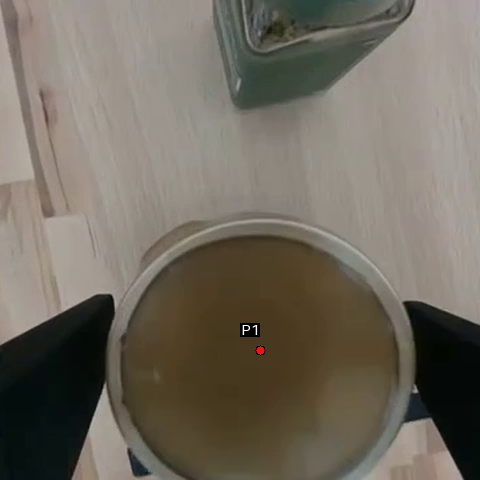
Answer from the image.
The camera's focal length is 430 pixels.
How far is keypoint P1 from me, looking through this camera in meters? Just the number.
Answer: 0.085
